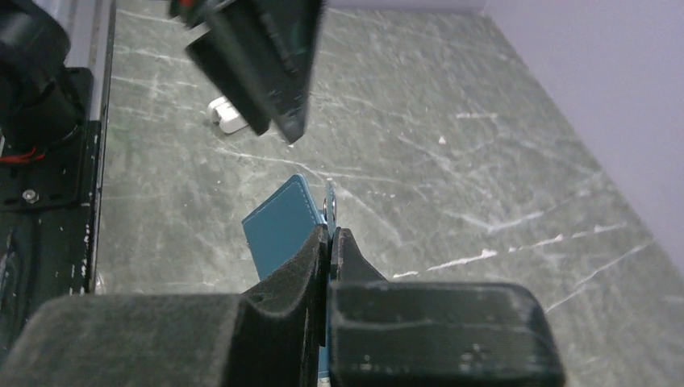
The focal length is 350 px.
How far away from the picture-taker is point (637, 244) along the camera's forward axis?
1.618ft

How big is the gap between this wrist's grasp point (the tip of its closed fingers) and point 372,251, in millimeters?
256

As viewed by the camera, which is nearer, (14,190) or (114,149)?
(14,190)

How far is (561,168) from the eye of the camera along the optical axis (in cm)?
54.3

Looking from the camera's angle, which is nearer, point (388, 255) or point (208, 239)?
point (208, 239)

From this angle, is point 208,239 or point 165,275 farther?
point 208,239

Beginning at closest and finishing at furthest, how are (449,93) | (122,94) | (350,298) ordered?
(350,298) < (122,94) < (449,93)

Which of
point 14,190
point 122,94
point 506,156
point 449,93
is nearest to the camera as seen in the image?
point 14,190

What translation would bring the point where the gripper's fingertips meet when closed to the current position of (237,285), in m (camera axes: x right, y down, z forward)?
(-0.104, 0.074, 0.198)

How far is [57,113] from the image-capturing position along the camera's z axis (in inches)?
13.60

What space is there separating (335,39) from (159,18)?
10.81 inches

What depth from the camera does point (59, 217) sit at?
34.2 centimetres

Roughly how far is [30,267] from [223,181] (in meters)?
0.187

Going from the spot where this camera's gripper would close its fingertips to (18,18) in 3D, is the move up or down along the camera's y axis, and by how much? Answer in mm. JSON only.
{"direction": "up", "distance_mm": 161}

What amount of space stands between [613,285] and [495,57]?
44.5cm

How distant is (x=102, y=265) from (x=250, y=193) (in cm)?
15.8

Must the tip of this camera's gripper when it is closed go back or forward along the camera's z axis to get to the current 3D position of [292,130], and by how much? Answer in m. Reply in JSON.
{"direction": "forward", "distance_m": 0.055}

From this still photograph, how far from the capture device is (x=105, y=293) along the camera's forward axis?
12.54 inches

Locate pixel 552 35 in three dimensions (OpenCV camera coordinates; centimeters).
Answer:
(37.1, -28.4, 63.1)

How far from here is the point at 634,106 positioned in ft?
1.696

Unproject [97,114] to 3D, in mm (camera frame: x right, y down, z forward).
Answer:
(-299, -92, 413)

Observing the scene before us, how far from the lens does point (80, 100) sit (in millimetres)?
407

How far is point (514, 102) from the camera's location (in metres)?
0.607

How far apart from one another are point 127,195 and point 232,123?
14.2cm

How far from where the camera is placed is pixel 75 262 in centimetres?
32.5

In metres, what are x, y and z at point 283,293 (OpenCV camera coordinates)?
(-0.015, 0.023, 0.081)

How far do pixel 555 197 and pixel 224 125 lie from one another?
469 mm
